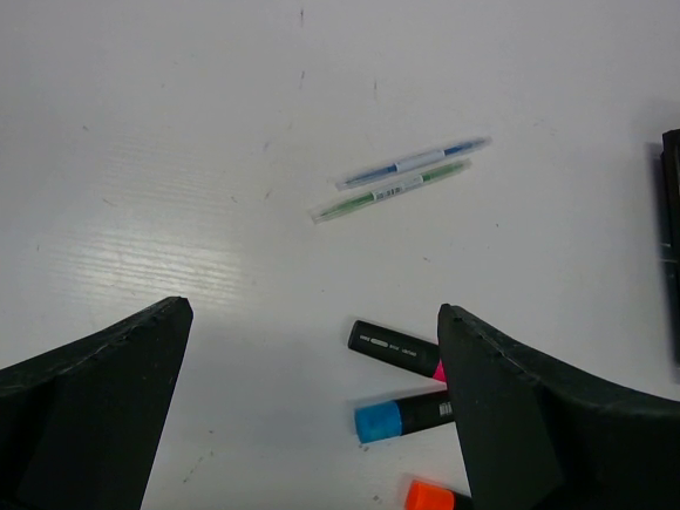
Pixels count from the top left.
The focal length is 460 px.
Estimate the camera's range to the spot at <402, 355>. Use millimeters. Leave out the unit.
363
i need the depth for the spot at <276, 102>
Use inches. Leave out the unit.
14.7
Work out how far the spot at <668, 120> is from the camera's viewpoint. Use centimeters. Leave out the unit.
49.2
